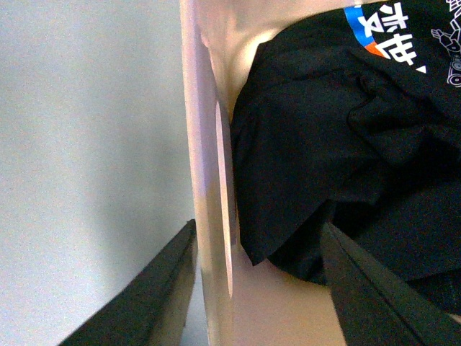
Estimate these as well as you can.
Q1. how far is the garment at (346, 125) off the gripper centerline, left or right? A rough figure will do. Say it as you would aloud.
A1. eight centimetres right

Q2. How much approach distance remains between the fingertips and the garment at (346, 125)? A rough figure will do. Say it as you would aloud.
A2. fourteen centimetres

